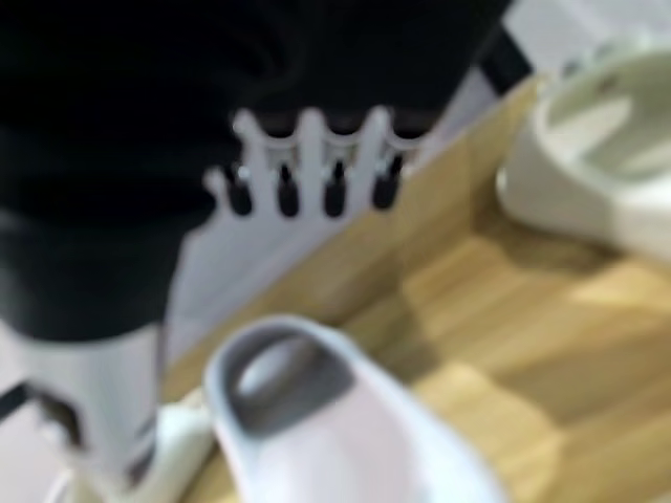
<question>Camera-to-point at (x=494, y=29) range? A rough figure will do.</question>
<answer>The distance from the camera to the point at (x=494, y=29) is 7 cm.</answer>
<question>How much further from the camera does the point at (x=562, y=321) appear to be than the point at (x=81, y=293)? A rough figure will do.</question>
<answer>The range offset of the point at (x=562, y=321) beyond the point at (x=81, y=293) is 7 cm.</answer>
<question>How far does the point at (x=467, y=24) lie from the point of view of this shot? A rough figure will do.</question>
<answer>Measured from the camera, the point at (x=467, y=24) is 7 cm away.</answer>
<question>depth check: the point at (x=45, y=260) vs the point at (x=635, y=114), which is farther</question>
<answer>Measured from the camera, the farther of the point at (x=45, y=260) and the point at (x=635, y=114) is the point at (x=635, y=114).</answer>
